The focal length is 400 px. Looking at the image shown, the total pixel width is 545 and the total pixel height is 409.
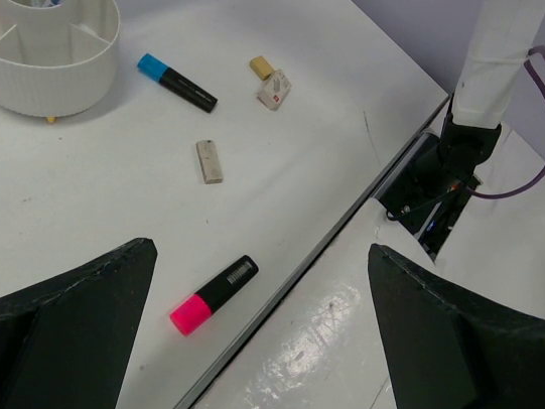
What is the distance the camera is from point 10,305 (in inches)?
3.29

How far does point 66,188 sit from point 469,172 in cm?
47.6

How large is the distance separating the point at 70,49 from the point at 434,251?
1.678 feet

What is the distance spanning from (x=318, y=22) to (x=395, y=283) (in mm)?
658

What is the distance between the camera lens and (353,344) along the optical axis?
443 millimetres

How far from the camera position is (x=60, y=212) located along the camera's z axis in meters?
0.388

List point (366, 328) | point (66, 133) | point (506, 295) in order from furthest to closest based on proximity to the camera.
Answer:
1. point (506, 295)
2. point (366, 328)
3. point (66, 133)

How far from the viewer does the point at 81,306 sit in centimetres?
9.6

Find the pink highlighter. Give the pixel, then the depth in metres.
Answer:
[214,295], 0.394 metres

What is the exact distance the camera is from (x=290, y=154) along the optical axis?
1.739 feet

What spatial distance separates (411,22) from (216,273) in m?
0.625

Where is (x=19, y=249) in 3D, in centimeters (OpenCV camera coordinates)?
(-23.1, 4.1, 36.0)

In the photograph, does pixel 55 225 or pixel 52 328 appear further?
pixel 55 225

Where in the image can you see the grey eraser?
(211, 159)

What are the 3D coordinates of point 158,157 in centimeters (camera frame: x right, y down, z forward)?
(-13.0, -5.4, 45.4)

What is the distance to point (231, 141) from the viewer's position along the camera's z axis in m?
0.502

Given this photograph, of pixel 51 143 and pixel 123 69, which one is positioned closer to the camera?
pixel 51 143

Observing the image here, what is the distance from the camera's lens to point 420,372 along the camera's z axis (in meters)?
0.096

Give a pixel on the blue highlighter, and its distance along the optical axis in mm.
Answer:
(176, 82), 491 mm

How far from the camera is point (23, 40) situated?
0.360m
